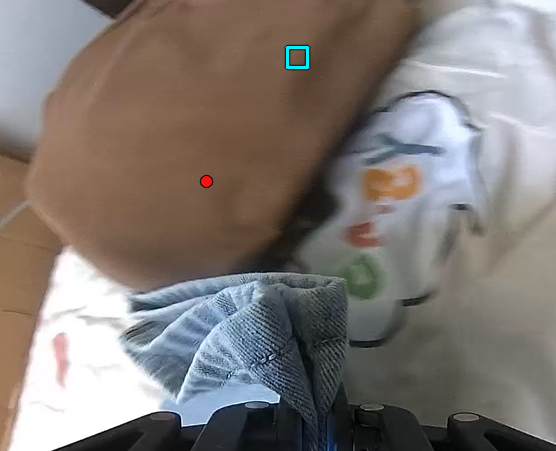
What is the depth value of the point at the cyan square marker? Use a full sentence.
From the lens, the point at the cyan square marker is about 28.5 centimetres away.

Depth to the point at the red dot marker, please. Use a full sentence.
The point at the red dot marker appears at a camera distance of 28.9 centimetres.

